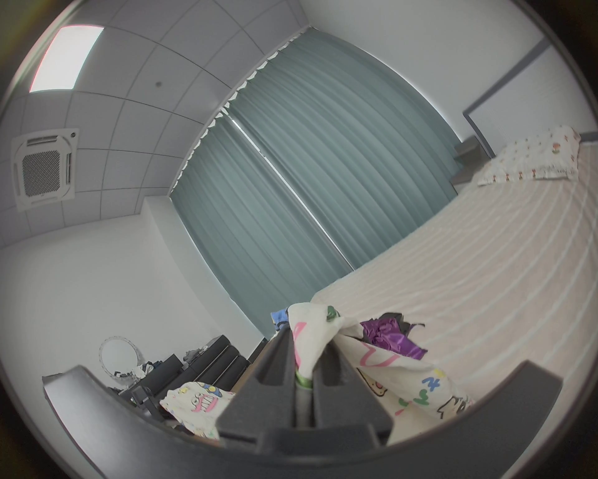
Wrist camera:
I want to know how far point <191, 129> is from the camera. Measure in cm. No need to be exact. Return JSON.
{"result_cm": 162}
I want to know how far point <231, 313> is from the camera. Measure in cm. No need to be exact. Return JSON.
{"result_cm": 205}
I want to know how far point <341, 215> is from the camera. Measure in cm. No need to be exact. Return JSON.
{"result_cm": 147}
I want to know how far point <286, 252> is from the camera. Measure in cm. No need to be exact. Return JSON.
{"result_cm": 174}
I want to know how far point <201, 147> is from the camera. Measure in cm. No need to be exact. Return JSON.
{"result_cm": 187}
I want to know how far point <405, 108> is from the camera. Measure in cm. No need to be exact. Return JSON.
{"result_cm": 107}
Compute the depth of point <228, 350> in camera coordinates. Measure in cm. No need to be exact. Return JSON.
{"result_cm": 170}
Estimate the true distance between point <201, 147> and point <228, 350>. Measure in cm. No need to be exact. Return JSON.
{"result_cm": 277}
